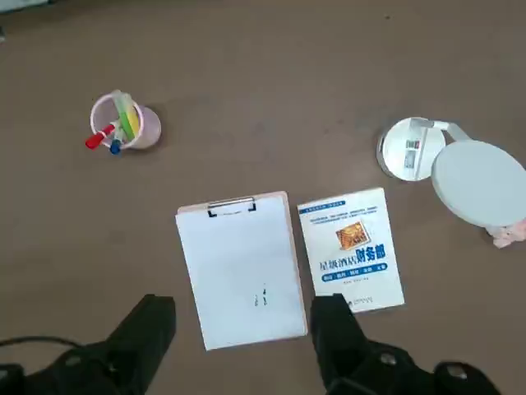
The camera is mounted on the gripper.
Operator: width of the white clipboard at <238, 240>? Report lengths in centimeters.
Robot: 22 centimeters.
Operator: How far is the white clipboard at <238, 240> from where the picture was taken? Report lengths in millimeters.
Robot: 640 millimeters.
